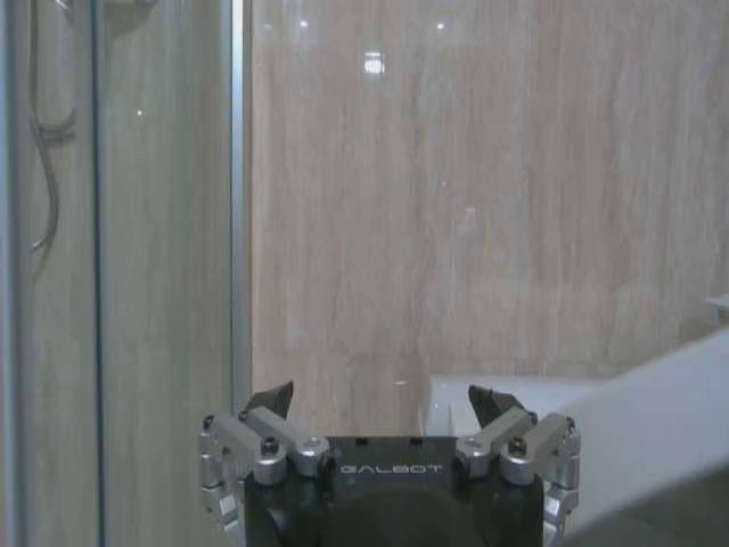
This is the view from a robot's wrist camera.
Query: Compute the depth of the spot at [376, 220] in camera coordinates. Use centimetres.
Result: about 61.6 cm
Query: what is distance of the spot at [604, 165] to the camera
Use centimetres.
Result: about 59.7 cm
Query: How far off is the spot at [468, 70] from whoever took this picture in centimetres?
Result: about 61.4 cm
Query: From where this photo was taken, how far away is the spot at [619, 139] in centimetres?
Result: about 59.7 cm
